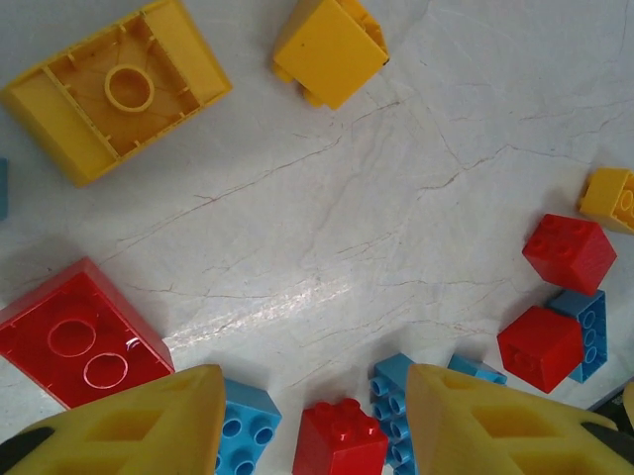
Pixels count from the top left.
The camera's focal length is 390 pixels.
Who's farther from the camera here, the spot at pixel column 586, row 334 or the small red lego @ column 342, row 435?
spot at pixel column 586, row 334
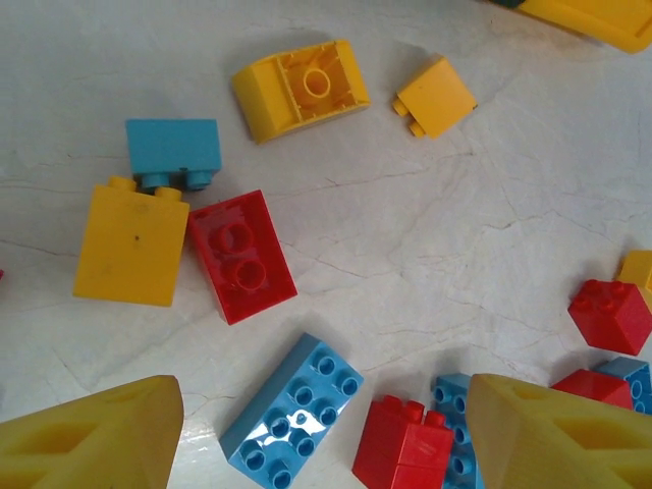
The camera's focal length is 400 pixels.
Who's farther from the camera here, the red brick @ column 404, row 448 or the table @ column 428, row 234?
table
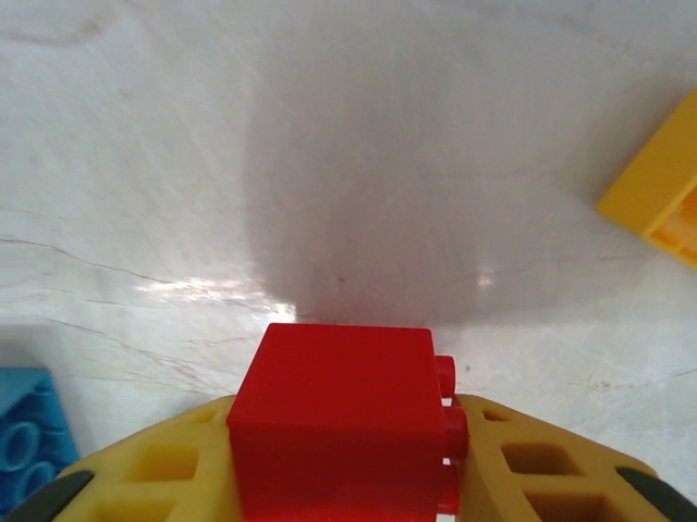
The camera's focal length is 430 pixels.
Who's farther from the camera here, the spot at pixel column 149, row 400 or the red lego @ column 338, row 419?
spot at pixel column 149, row 400
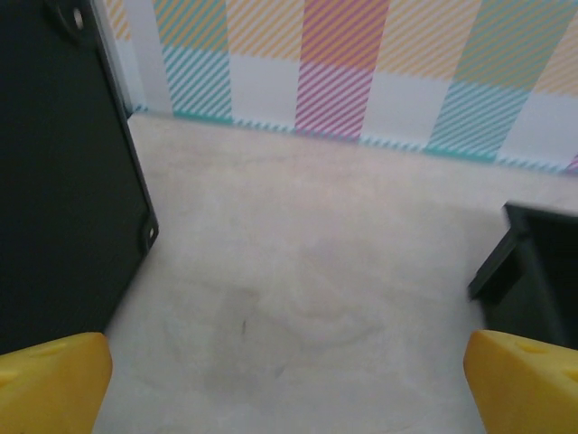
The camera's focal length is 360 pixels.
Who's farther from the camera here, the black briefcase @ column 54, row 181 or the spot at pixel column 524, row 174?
spot at pixel column 524, row 174
